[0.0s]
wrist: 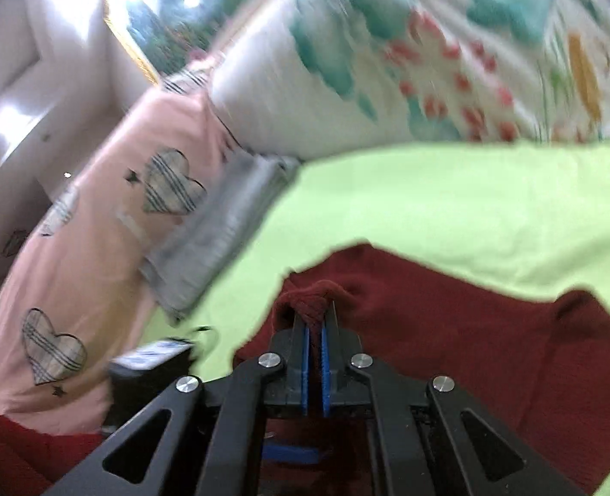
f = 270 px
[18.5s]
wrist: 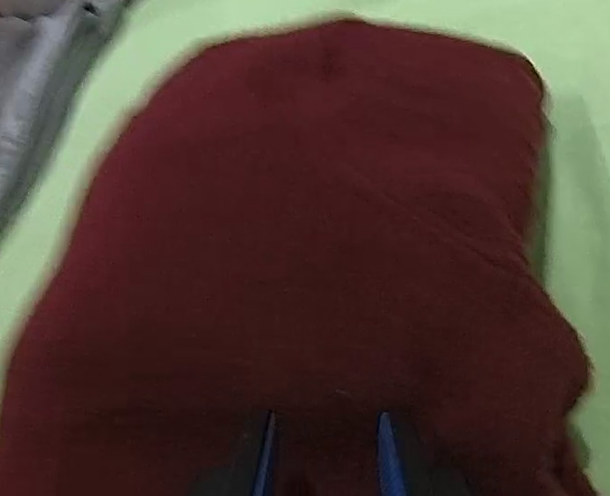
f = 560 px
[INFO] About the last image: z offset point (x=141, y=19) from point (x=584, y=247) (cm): 41
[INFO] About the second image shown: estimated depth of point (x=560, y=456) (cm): 11
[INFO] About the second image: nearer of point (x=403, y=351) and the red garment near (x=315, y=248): point (x=403, y=351)
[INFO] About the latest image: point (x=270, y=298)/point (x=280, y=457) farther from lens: point (x=270, y=298)
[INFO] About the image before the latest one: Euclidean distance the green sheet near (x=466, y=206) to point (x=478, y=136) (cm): 15
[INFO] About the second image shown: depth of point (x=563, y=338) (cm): 12
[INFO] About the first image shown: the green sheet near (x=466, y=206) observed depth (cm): 29
